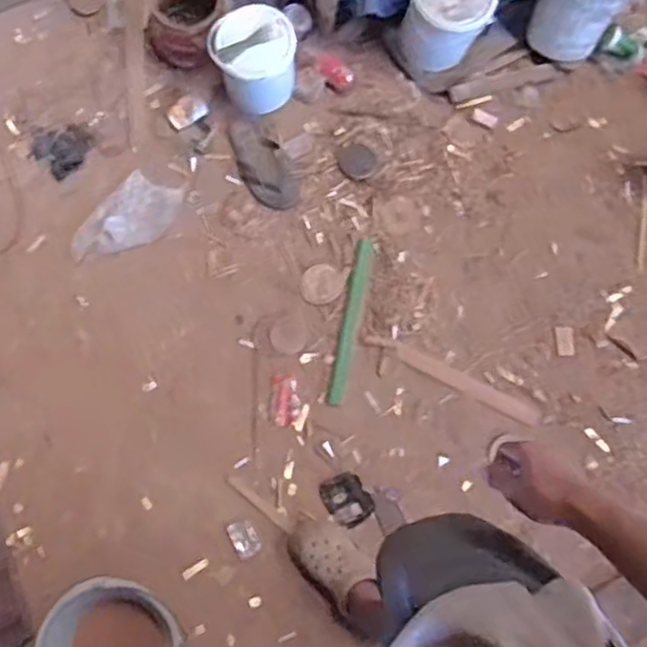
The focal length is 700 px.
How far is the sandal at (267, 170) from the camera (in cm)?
173.5
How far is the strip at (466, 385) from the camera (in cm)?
154.7
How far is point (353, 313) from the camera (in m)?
1.590
